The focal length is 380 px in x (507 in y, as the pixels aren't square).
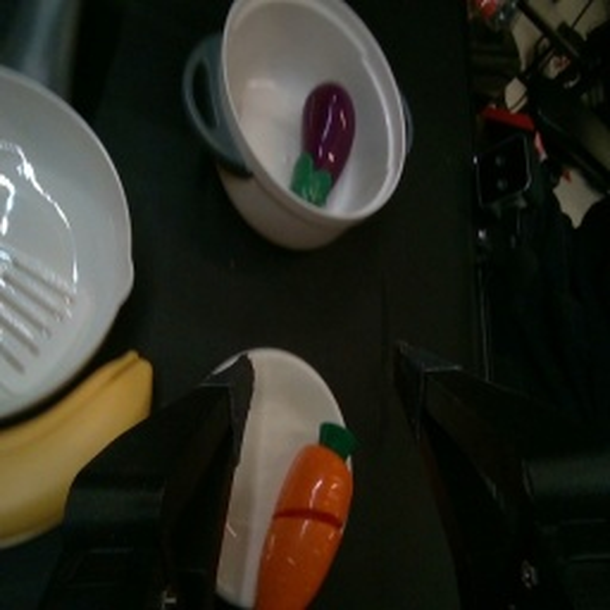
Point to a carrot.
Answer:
(306, 513)

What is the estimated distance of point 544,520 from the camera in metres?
0.07
